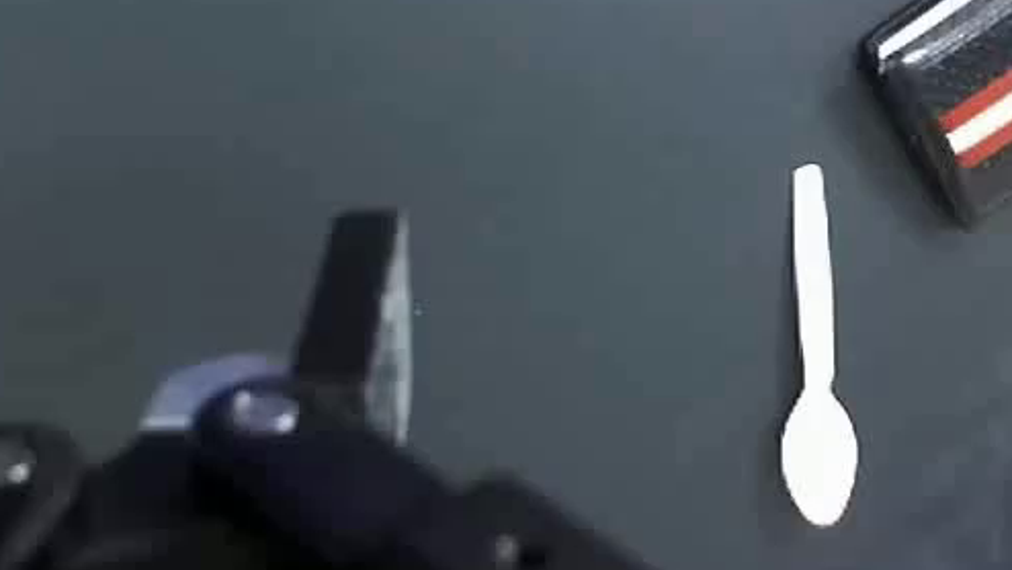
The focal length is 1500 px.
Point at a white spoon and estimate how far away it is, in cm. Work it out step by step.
Pixel: (816, 427)
Endpoints: (819, 169), (819, 525)
Apparent span = 525 - 169 = 356 px
Actual span ≈ 15.1 cm
Distance from the camera = focal length × actual span / apparent span = 1500 × 15.1 / 356 = 63.6 cm
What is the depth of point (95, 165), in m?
0.52
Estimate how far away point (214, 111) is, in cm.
52.7
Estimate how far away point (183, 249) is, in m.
0.54
